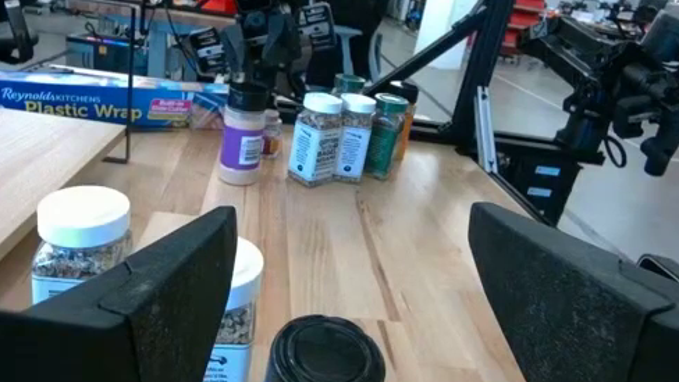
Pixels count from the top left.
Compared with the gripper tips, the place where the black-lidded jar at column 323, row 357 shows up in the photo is lower.
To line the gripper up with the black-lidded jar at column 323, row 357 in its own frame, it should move 4 mm left and 93 mm down.
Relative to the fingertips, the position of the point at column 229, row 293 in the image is lower.
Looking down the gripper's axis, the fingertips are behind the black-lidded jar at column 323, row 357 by 50 mm.
